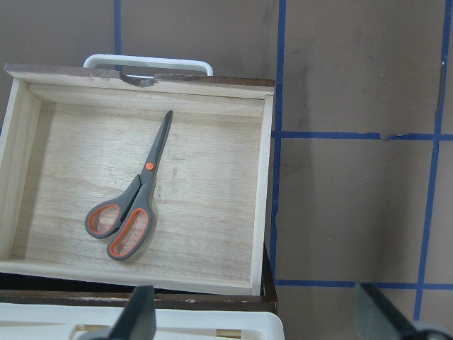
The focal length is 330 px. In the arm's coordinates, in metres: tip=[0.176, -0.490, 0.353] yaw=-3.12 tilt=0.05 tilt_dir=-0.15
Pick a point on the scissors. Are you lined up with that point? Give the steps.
Scissors: at (124, 216)
Going straight down, the gripper lands at: (247, 198)
Error right in the image ≈ -0.154 m
Error up in the image ≈ -0.018 m
Image right, in the arm's axes = (cos(yaw), sin(yaw)) = (cos(-3.12), sin(-3.12)) = (-1.000, -0.022)
Image up, in the arm's axes = (-sin(yaw), cos(yaw)) = (0.022, -1.000)
Move = error right × image right + error up × image up = -0.154 × (-1.000, -0.022) + (-0.018) × (0.022, -1.000) = (0.154, 0.021) m
Target = tip + move = (0.176, -0.490) + (0.154, 0.021) = (0.330, -0.469) m
Distance to move = √(0.154² + 0.021²) = 0.155 m
Lined up (within 0.02 m)? 0.155 ≥ 0.02, so no
